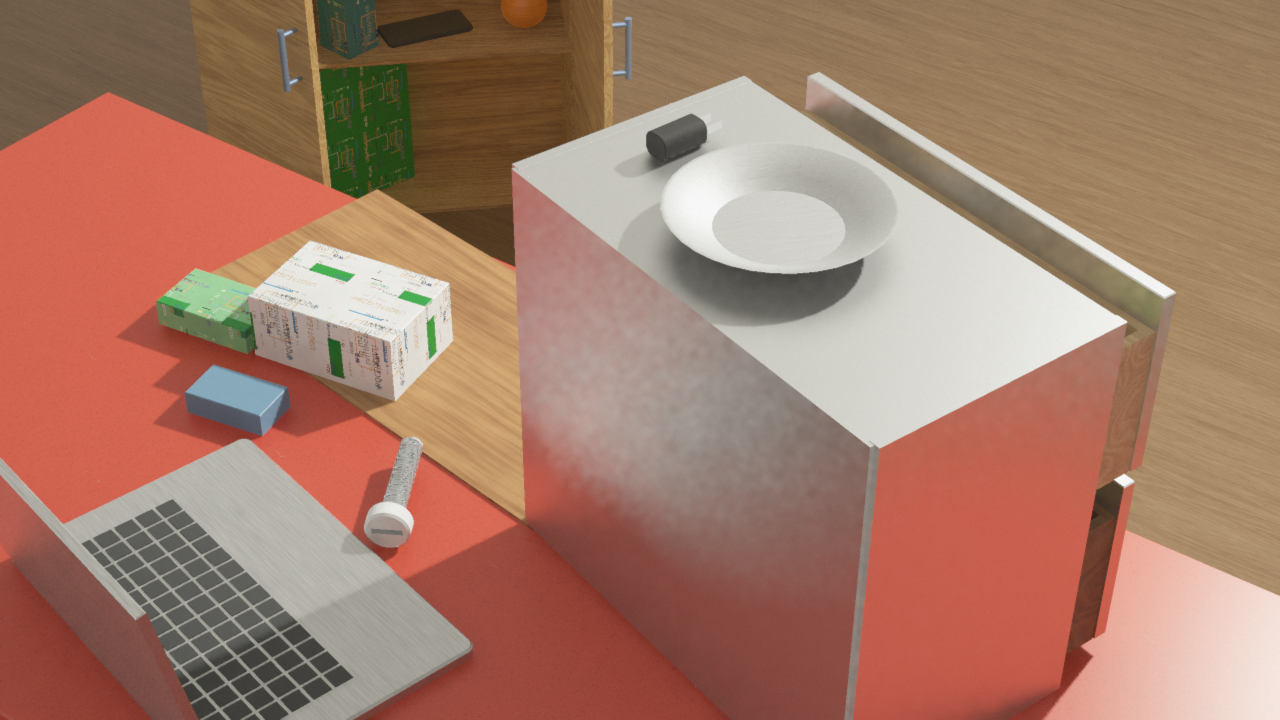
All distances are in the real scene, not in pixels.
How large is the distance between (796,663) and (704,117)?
406mm

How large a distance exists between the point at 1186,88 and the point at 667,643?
283.0 cm

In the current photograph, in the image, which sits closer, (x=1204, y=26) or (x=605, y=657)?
(x=605, y=657)

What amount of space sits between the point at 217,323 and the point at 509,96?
77.91 inches

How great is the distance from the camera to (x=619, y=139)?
59.69 inches

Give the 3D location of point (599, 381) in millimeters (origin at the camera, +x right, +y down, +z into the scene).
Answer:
(-29, 16, 1494)

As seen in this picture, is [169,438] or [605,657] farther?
[169,438]

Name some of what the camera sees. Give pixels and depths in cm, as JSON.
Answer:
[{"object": "box", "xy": [351, 319], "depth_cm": 180.1}, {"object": "plug", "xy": [679, 136], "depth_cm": 148.6}]

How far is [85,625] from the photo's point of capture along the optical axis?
4.984 ft

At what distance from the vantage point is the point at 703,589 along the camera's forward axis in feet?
4.857

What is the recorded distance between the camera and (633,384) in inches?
57.20

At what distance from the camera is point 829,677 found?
4.525ft

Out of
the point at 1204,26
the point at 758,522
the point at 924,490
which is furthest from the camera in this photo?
the point at 1204,26

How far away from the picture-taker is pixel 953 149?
3.888 metres

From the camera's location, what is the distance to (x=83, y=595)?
1.438m

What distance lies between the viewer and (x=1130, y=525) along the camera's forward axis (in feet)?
10.017

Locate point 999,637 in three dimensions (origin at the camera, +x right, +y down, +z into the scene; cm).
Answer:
(25.3, 19.6, 145.0)

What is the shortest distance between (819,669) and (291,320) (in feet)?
2.154
